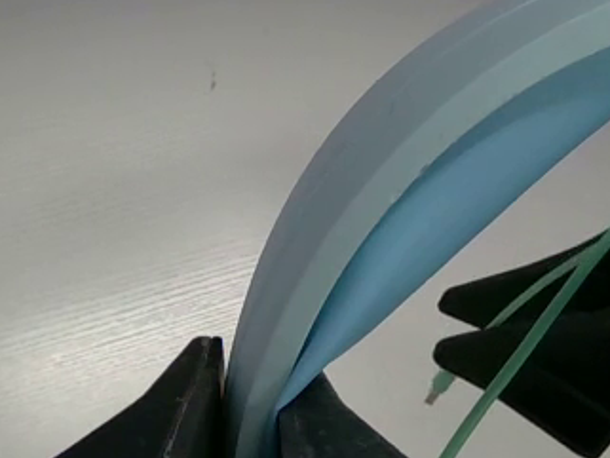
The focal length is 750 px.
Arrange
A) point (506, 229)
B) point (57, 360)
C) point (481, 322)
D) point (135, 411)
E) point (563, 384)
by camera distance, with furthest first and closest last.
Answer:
1. point (506, 229)
2. point (57, 360)
3. point (481, 322)
4. point (563, 384)
5. point (135, 411)

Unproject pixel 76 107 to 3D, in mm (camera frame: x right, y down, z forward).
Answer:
(-173, -92, 562)

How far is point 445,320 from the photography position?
1.983 feet

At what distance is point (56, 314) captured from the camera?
0.487 m

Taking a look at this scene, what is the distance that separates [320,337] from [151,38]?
552 mm

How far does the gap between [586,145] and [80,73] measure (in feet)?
1.621

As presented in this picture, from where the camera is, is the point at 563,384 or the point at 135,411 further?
the point at 563,384

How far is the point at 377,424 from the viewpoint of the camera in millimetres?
541

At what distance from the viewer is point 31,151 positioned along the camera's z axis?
0.532 meters

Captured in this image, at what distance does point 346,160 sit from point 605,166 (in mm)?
715

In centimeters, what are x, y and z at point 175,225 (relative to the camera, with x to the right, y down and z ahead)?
(-9.6, -0.3, 55.0)

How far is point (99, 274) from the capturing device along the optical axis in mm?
511

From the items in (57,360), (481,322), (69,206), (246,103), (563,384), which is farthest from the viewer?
(246,103)

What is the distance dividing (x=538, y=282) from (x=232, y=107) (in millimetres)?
336

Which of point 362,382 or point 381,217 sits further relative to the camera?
point 362,382

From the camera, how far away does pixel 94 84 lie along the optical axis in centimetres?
57.8

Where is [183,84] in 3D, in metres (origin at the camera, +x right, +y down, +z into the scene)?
(-0.099, -0.117, 0.609)

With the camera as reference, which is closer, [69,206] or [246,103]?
[69,206]

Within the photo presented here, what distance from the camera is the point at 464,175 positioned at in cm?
11.6

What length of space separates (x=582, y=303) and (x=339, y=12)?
44.5 cm

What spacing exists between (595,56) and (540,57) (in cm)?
1.6

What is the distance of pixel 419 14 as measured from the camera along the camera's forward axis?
75.7 centimetres

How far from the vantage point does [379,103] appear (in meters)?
0.117
